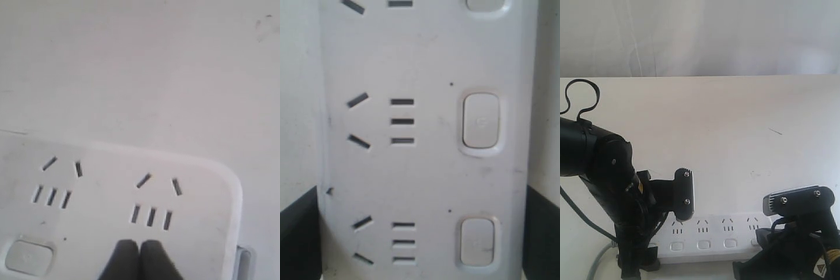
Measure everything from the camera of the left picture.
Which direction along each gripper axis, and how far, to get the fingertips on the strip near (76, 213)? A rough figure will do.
Left 1 inch, up 0 inches, forward 1 inch

